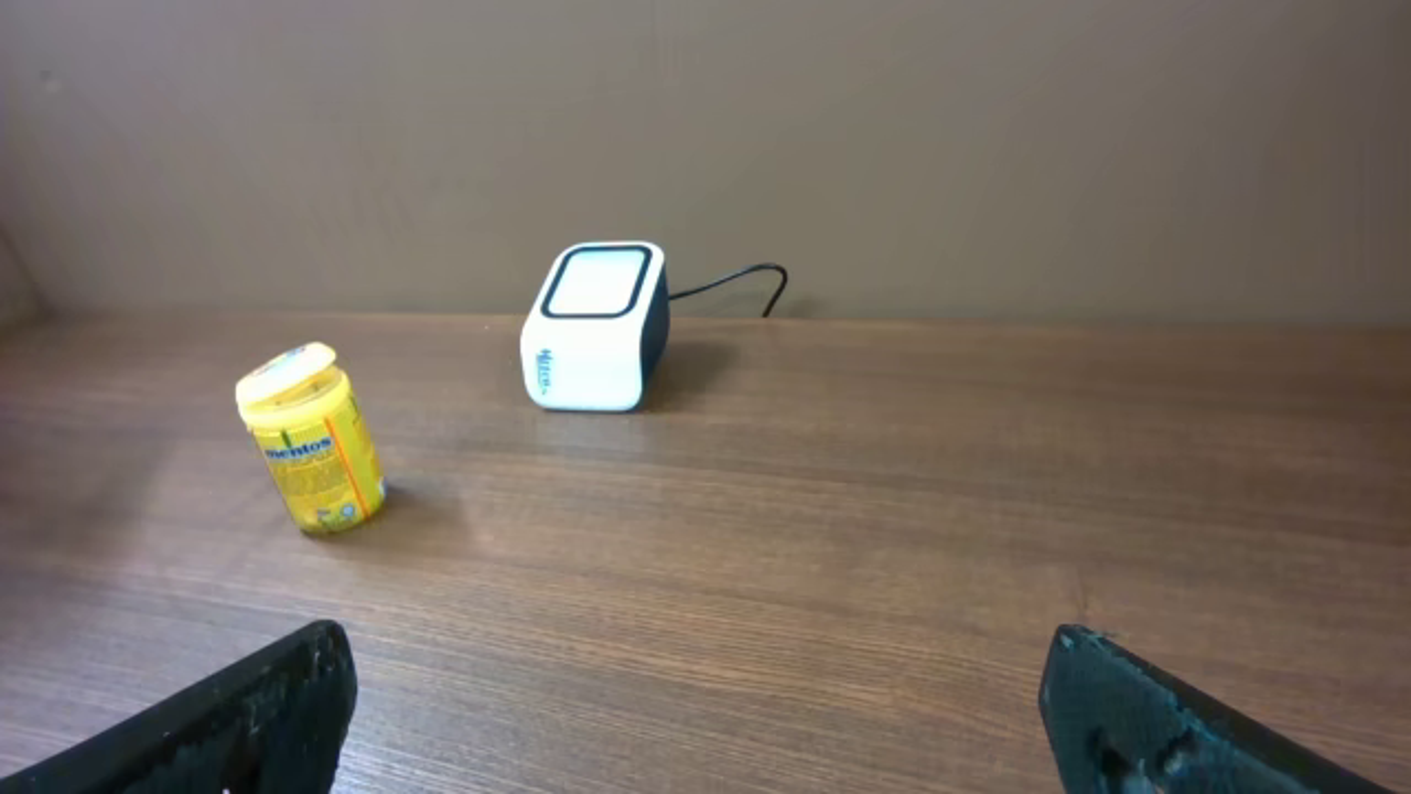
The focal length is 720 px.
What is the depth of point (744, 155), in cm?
58.6
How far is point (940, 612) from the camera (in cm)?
32.3
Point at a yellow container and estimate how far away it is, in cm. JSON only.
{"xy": [296, 400], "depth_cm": 38.2}
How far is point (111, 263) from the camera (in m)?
0.834
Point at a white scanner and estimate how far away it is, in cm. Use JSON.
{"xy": [600, 316], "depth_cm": 50.6}
